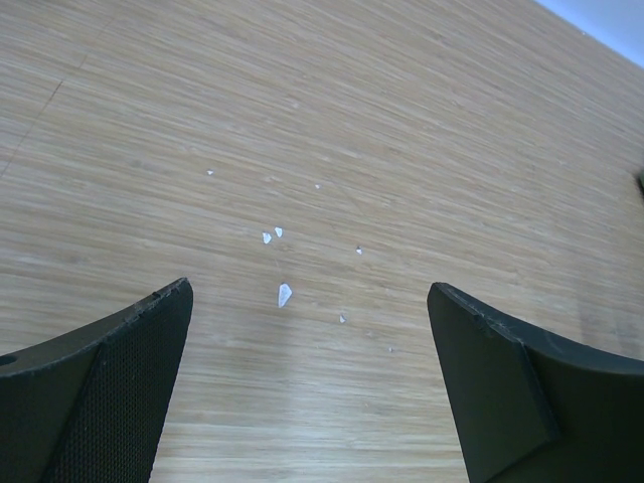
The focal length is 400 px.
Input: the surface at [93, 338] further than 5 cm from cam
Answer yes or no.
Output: Yes
